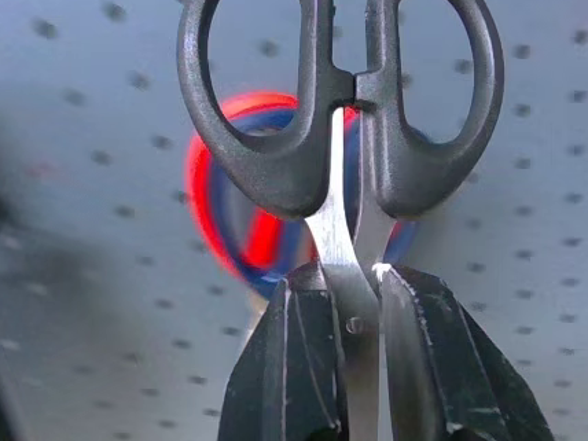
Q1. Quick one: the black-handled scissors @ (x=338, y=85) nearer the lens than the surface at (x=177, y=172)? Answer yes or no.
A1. yes

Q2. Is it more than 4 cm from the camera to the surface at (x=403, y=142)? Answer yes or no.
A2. yes

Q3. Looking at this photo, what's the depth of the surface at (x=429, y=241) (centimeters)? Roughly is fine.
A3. 25 cm

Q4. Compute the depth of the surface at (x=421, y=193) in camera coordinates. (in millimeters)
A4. 99 mm

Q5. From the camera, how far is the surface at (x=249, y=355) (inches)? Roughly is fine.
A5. 3 in

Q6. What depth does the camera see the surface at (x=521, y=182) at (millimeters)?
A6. 236 mm

